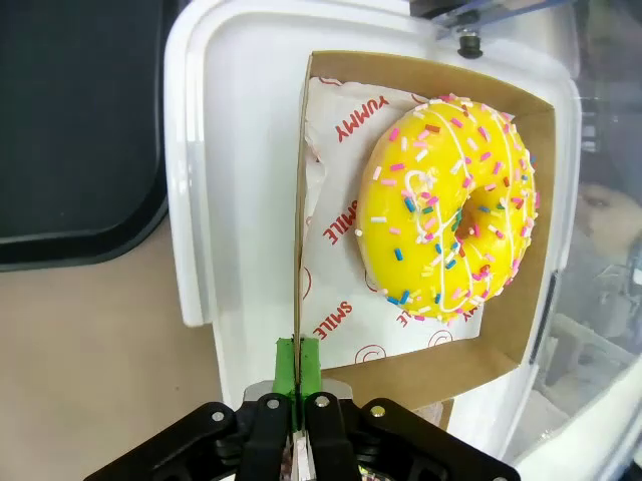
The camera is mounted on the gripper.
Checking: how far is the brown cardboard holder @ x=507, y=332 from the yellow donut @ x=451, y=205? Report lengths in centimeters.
11.7 centimeters
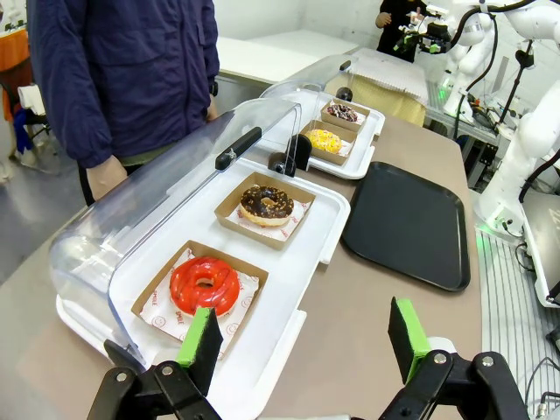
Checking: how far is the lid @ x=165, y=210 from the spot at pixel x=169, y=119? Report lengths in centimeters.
43.4 centimeters
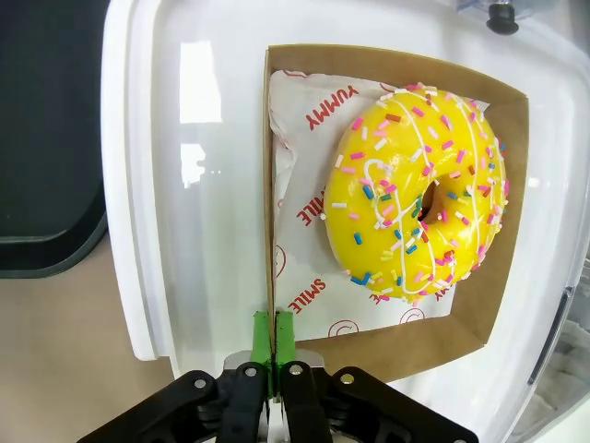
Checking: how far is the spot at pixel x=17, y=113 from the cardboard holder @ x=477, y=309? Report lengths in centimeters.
28.3 centimeters
